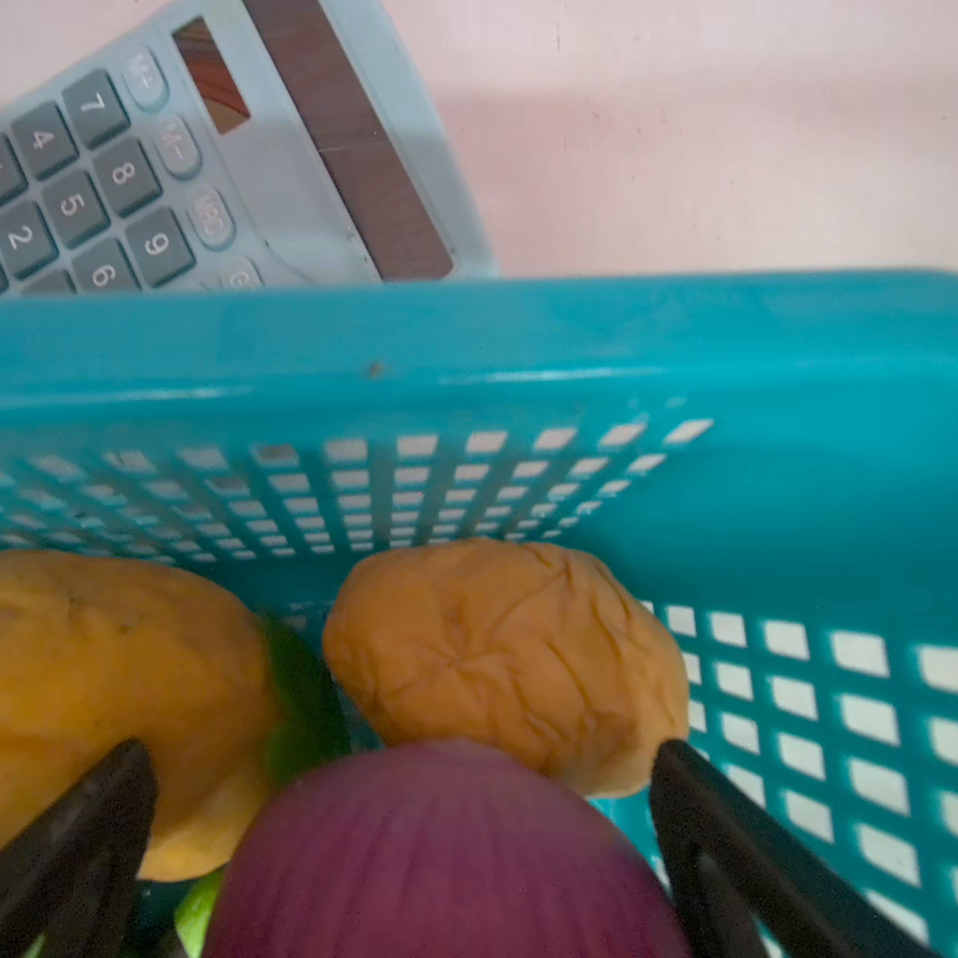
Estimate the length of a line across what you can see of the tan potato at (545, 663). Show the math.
True span ≈ 7.7 cm
Opposite edges: (333, 608), (687, 700)
Span in the image = sqrt((687 - 333)^2 + (700 - 608)^2) = 366 px
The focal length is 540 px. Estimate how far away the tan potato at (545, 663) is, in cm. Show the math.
Depth = focal length * true span / span in the image = 540 * 7.7 / 366 = 11.4 cm
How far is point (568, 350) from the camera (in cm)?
6.6
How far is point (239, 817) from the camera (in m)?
0.109
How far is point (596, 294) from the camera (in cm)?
6.8
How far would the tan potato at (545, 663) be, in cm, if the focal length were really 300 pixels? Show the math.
Depth = focal length * true span / span in the image = 300 * 7.7 / 366 = 6.3 cm
